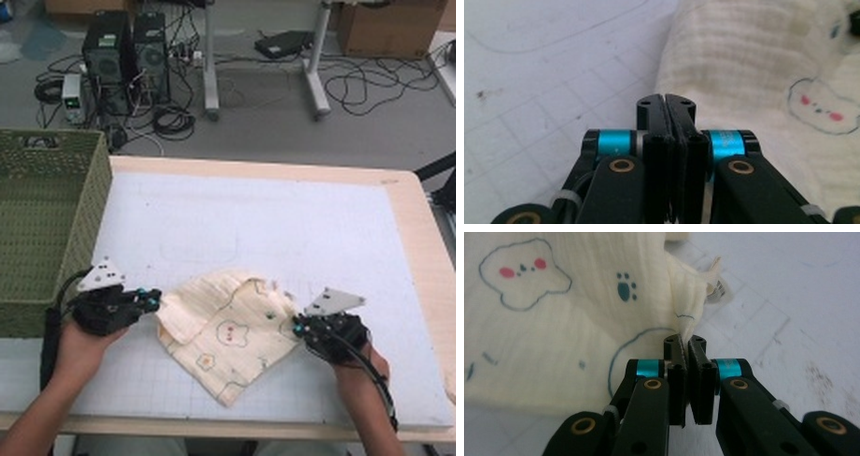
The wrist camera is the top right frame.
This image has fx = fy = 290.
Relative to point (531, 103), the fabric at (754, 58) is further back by 0.023m.
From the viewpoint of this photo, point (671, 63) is 0.167m away.
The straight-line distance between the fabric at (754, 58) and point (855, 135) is 0.084m.
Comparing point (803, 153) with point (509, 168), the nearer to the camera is point (509, 168).
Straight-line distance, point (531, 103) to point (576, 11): 0.091m.
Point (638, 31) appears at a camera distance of 0.210m.
